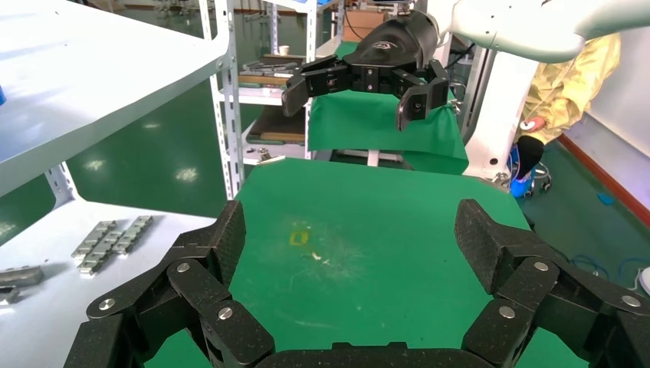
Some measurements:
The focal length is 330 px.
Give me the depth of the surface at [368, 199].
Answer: ~67.7 cm
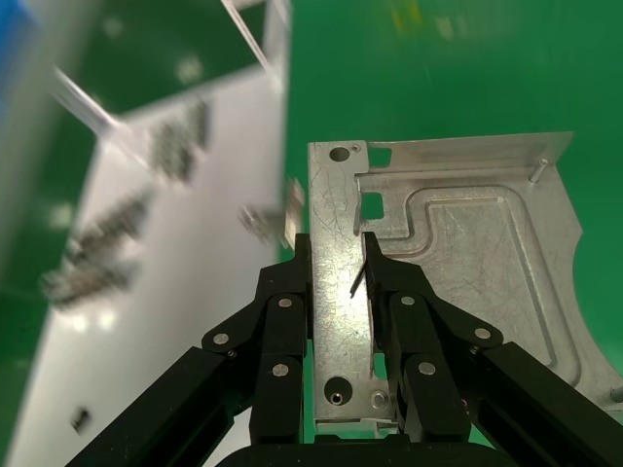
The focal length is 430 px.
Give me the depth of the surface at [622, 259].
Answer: ~29.1 cm
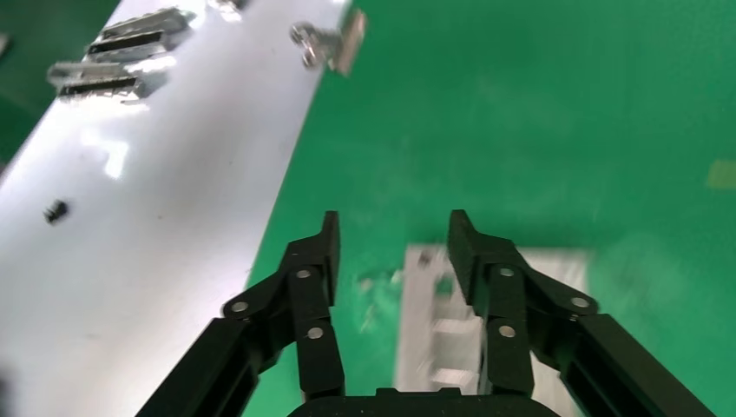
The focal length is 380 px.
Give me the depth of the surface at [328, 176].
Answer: ~28.4 cm
